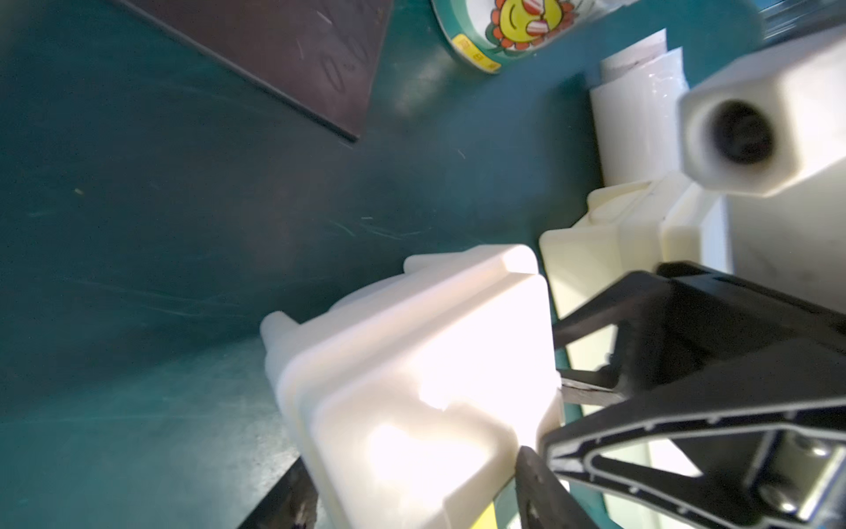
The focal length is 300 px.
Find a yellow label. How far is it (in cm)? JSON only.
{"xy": [465, 46], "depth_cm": 15.4}
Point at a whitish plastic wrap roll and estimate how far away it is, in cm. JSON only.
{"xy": [636, 102], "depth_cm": 20.1}
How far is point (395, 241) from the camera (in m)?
0.153
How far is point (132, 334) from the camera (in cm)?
10.3
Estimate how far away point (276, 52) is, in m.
0.114
